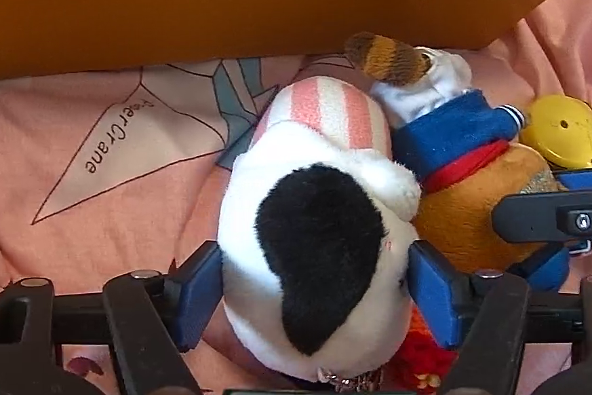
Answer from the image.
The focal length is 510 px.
Question: Across, is the white plush dog near (x=317, y=234) bigger than 0.081 m?
Answer: no

